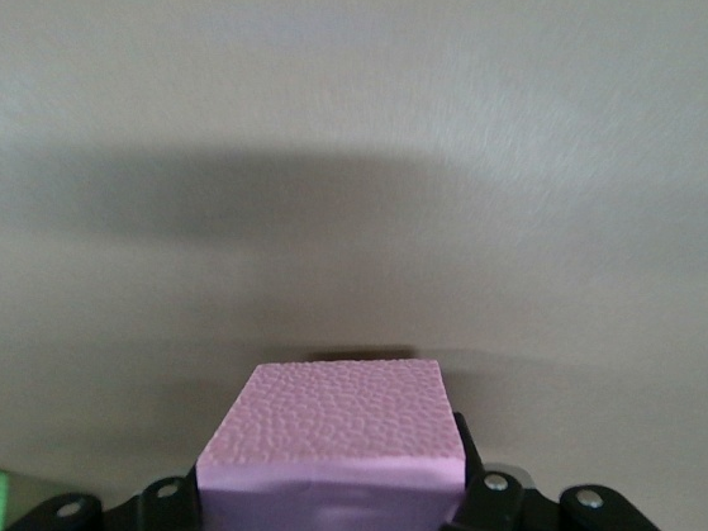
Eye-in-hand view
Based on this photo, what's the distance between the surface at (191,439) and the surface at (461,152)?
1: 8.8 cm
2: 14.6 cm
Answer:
2
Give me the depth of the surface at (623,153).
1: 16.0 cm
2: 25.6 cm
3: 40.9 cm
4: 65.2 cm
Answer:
1
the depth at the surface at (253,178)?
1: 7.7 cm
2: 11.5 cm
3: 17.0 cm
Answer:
3
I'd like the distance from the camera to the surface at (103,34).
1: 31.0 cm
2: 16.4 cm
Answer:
2
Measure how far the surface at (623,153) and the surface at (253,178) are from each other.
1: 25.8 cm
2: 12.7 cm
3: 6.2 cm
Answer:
2
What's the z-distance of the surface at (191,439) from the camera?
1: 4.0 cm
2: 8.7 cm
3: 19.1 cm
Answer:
3
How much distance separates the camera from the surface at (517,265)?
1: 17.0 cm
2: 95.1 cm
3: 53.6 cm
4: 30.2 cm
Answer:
1
